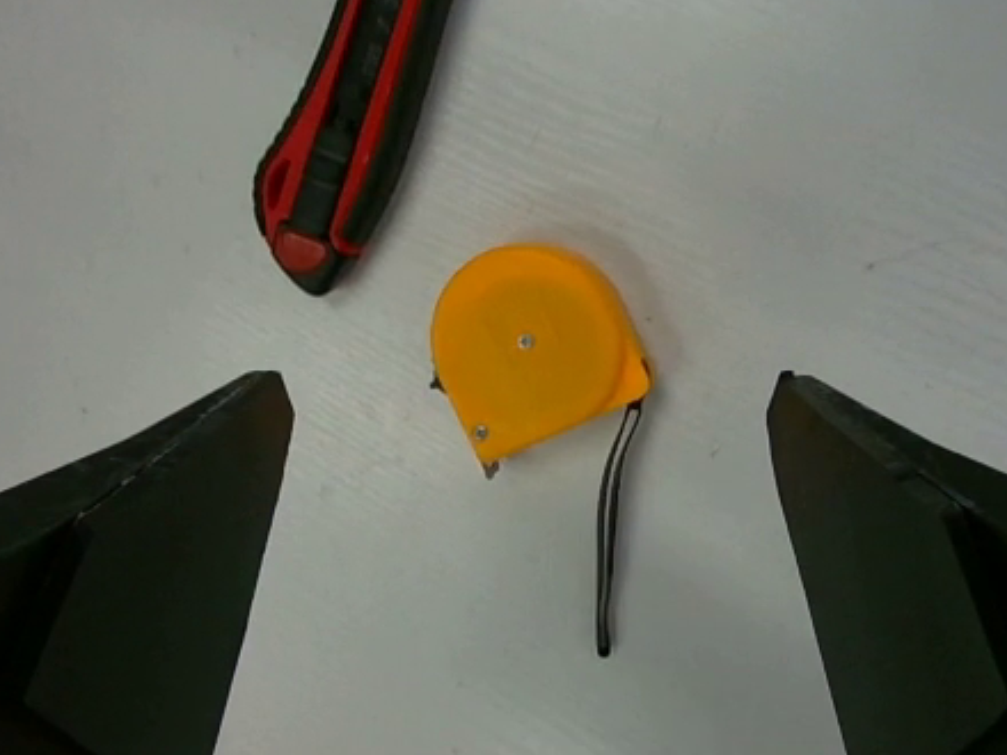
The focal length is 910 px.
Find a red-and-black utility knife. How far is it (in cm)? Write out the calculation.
Location: (330, 168)
Endpoints: (336, 4), (437, 42)
Apparent size = √((437 − 336)² + (42 − 4)²) = 108 px
Real size ≈ 3.2 cm
Distance from the camera = focal length × real size ÷ apparent size = 910 × 3.2 ÷ 108 = 27.0 cm
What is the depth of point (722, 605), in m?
0.264
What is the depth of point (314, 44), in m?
0.282
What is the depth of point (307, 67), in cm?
28.3
